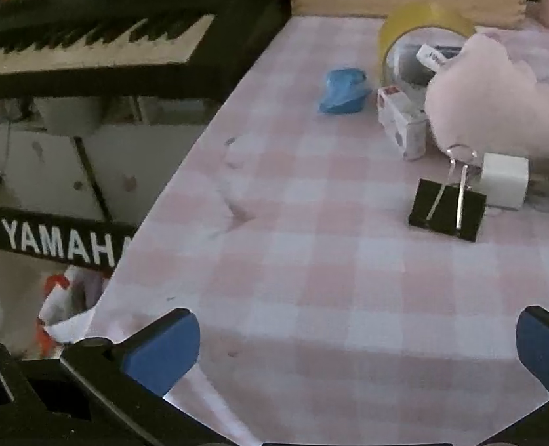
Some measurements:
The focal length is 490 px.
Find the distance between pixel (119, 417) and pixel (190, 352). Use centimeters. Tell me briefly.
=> Straight-line distance, pixel (119, 417) to pixel (190, 352): 6.1 centimetres.
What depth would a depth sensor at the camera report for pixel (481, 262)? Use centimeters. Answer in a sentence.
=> The camera is separated from pixel (481, 262) by 25.0 centimetres.
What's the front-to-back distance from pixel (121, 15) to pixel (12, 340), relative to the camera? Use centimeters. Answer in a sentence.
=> With pixel (121, 15) set to zero depth, pixel (12, 340) sits at 50.8 centimetres.
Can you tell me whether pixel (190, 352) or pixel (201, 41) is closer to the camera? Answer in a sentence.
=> The nearer to the camera, of pixel (190, 352) and pixel (201, 41), is pixel (190, 352).
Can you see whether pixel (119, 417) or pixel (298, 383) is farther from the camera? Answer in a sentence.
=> Of pixel (119, 417) and pixel (298, 383), the more distant from the viewpoint is pixel (298, 383).
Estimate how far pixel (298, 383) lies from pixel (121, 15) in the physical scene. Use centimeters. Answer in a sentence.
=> In the real scene, pixel (121, 15) and pixel (298, 383) are separated by 52.8 centimetres, point to point.
